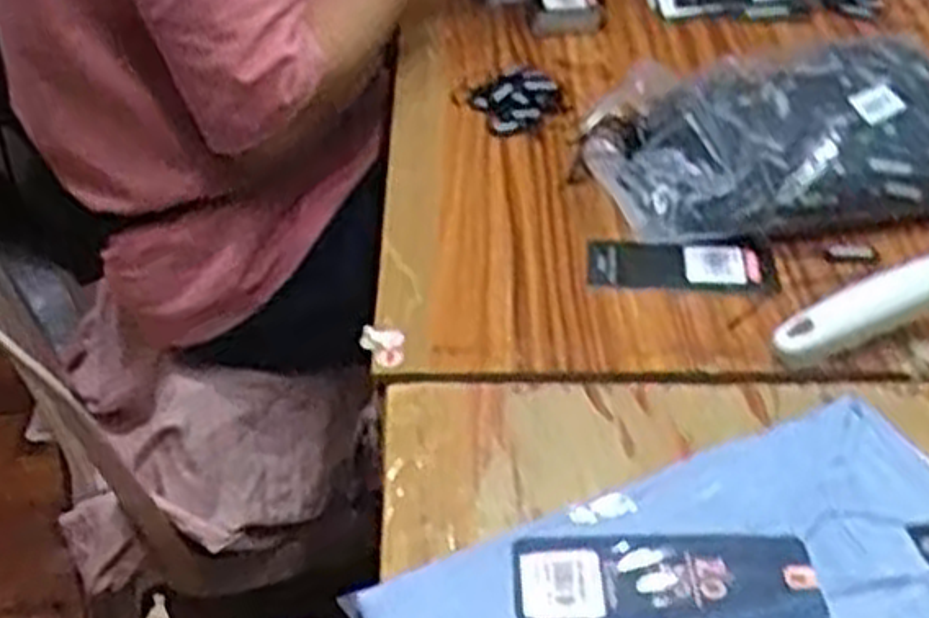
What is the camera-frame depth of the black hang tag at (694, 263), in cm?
69.7
